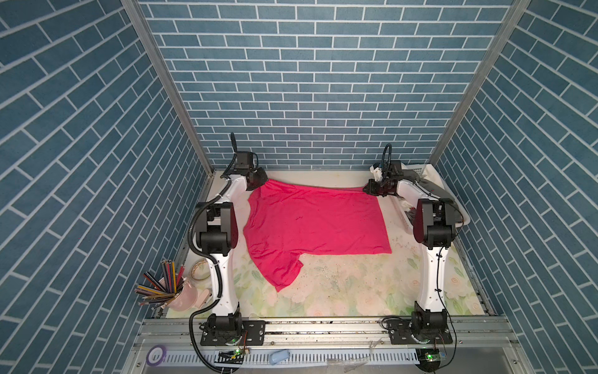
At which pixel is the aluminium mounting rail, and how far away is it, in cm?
(470, 333), 77.2 cm
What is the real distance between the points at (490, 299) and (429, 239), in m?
0.501
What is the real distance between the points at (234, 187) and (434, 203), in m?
0.592
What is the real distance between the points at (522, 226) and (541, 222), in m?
0.064
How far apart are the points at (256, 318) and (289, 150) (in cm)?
74.9
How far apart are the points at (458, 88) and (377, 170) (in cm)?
45.2
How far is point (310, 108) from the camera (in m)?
0.998
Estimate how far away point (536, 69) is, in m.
0.676
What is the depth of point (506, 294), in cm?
78.9
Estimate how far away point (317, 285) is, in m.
0.859
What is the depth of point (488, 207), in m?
0.851
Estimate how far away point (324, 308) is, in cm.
81.0
